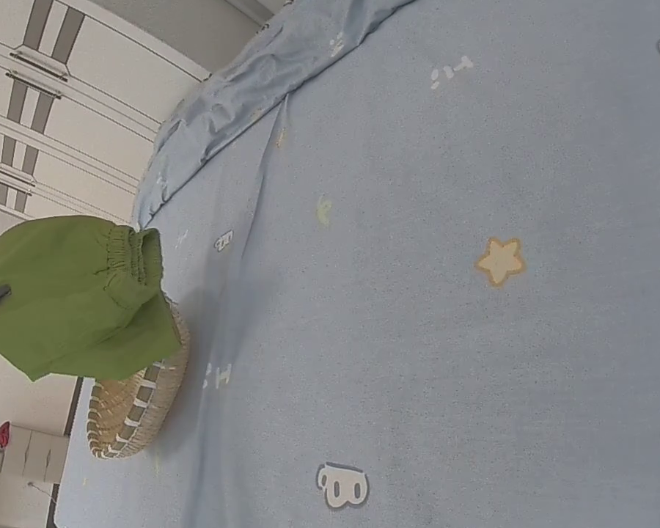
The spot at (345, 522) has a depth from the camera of 24 cm.
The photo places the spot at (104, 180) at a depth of 173 cm.
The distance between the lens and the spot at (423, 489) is 22 cm.
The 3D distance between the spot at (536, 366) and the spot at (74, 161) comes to 201 cm.
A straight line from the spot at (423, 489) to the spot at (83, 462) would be 91 cm long.
